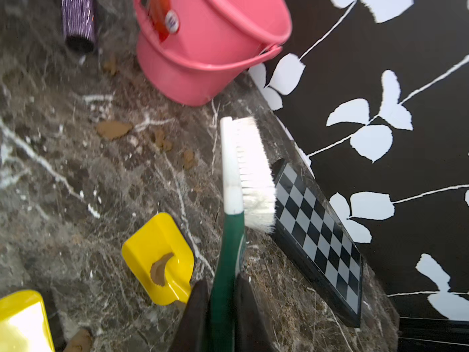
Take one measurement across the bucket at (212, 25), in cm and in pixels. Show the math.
Actual size: about 20.6 cm
Edges: (140, 31), (291, 31)
Apparent size = 291 - 140 = 151 px
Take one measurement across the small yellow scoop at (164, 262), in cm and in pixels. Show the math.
Actual size: about 6.7 cm
Edges: (139, 281), (189, 246)
Apparent size = sqrt((189 - 139)^2 + (281 - 246)^2) = 61 px
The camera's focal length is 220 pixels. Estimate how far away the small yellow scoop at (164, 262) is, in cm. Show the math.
Depth = focal length * actual size / apparent size = 220 * 6.7 / 61 = 24.2 cm
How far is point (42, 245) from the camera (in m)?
0.216
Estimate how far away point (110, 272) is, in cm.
23.9
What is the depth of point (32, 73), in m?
0.269
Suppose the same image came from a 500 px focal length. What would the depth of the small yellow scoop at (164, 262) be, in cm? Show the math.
Depth = focal length * actual size / apparent size = 500 * 6.7 / 61 = 54.9 cm
